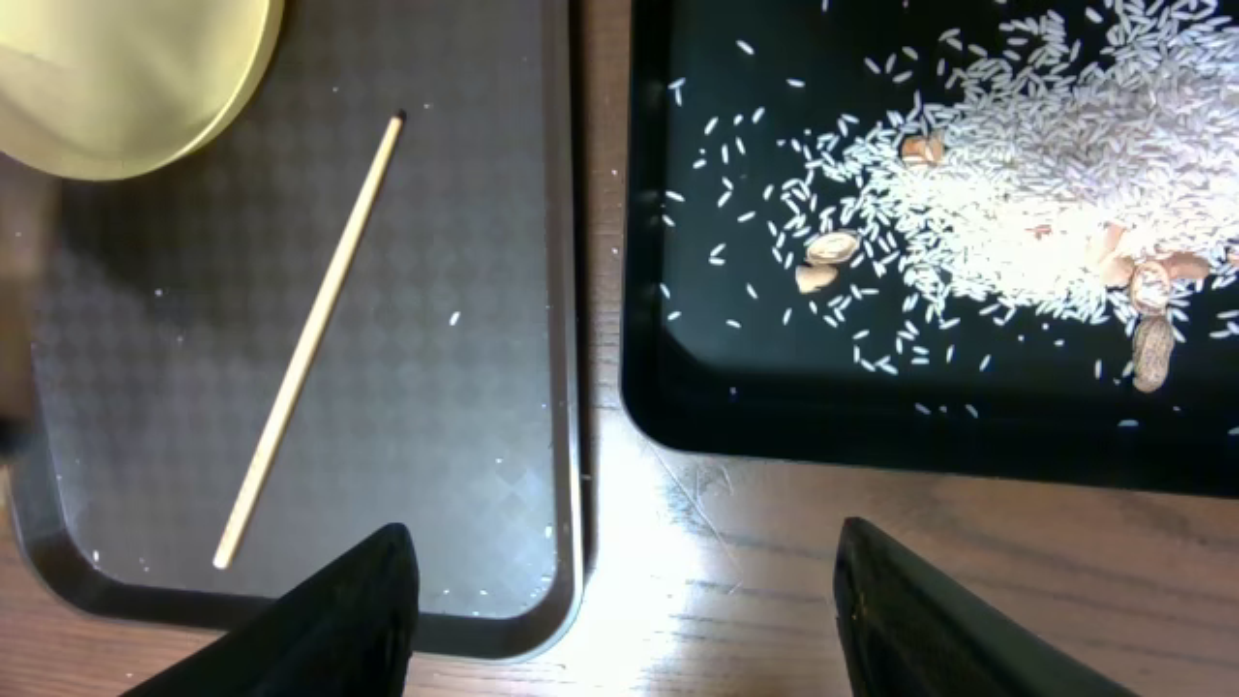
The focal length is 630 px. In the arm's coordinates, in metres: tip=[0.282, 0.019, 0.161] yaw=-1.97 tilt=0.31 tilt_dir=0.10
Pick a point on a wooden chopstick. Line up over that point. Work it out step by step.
Wooden chopstick: at (341, 260)
Where the gripper would land: (677, 365)
Offset right in the image ≈ -0.149 m
Offset up in the image ≈ 0.041 m
Image right, in the arm's axes = (cos(yaw), sin(yaw)) = (cos(-1.97), sin(-1.97)) = (-0.389, -0.921)
Image up, in the arm's axes = (-sin(yaw), cos(yaw)) = (0.921, -0.389)
Move = offset right * image right + offset up * image up = -0.149 * (-0.389, -0.921) + 0.041 * (0.921, -0.389) = (0.096, 0.121) m
Goal = tip + move = (0.282, 0.019) + (0.096, 0.121) = (0.378, 0.140) m
Distance to move = sqrt(0.096^2 + 0.121^2) = 0.154 m
Lined up already (within 0.02 m)? 0.154 >= 0.02, so no
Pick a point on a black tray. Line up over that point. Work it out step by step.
Black tray: at (432, 428)
Where the gripper would land: (677, 365)
Offset right in the image ≈ -0.111 m
Offset up in the image ≈ -0.034 m
Image right, in the arm's axes = (cos(yaw), sin(yaw)) = (cos(-1.97), sin(-1.97)) = (-0.389, -0.921)
Image up, in the arm's axes = (-sin(yaw), cos(yaw)) = (0.921, -0.389)
Move = offset right * image right + offset up * image up = -0.111 * (-0.389, -0.921) + (-0.034) * (0.921, -0.389) = (0.012, 0.115) m
Goal = tip + move = (0.282, 0.019) + (0.012, 0.115) = (0.294, 0.134) m
Distance to move = sqrt(0.012^2 + 0.115^2) = 0.116 m
Lined up already (within 0.02 m)? 0.116 >= 0.02, so no
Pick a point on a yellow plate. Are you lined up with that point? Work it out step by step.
Yellow plate: at (130, 74)
Where the gripper would land: (677, 365)
Offset right in the image ≈ -0.241 m
Offset up in the image ≈ 0.122 m
Image right, in the arm's axes = (cos(yaw), sin(yaw)) = (cos(-1.97), sin(-1.97)) = (-0.389, -0.921)
Image up, in the arm's axes = (-sin(yaw), cos(yaw)) = (0.921, -0.389)
Move = offset right * image right + offset up * image up = -0.241 * (-0.389, -0.921) + 0.122 * (0.921, -0.389) = (0.206, 0.175) m
Goal = tip + move = (0.282, 0.019) + (0.206, 0.175) = (0.488, 0.194) m
Distance to move = sqrt(0.206^2 + 0.175^2) = 0.270 m
Lined up (within 0.02 m)? 0.270 >= 0.02, so no
